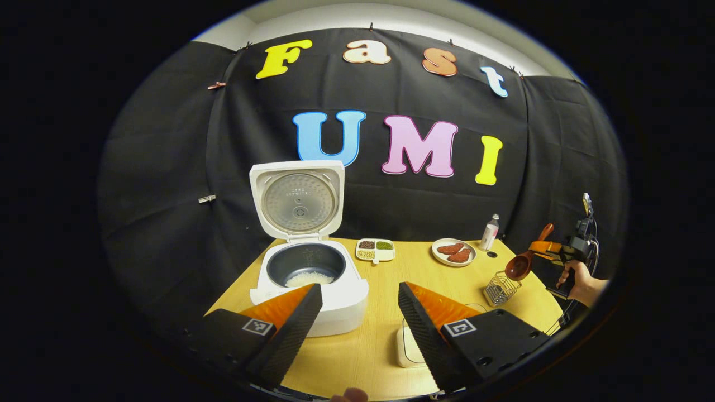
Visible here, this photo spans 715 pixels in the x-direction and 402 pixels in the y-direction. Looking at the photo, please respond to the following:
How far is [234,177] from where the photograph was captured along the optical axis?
753 mm

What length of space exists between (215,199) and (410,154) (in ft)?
3.294

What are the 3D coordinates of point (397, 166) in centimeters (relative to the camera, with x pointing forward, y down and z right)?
(75.7, -18.5, 17.8)

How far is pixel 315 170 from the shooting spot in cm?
41.0

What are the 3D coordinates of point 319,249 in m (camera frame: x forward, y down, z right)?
(0.486, 0.148, -0.109)

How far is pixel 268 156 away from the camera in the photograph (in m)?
0.750

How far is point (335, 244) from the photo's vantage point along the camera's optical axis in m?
0.498

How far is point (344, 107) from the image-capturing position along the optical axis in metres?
0.682

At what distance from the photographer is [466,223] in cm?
82.5

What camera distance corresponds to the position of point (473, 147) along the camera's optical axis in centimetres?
70.4

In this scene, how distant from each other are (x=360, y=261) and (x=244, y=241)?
67.3cm

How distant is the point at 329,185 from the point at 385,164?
39.7 cm

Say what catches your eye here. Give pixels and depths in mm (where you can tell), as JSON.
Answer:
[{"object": "white rice cooker", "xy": [339, 304], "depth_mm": 255}, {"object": "wooden spoon", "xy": [523, 262]}, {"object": "wire chopstick holder", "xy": [501, 287]}, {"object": "white container", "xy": [408, 345]}, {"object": "small bottle", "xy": [490, 232], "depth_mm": 617}, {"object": "divided dish", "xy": [375, 249], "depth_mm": 703}]

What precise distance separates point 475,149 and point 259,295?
101.0 centimetres

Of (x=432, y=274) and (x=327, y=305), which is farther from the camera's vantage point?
(x=432, y=274)

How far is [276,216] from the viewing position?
0.442 meters

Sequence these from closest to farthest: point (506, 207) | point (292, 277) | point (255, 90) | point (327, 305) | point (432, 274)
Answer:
point (327, 305) → point (292, 277) → point (432, 274) → point (255, 90) → point (506, 207)

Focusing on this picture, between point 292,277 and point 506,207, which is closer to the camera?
point 292,277
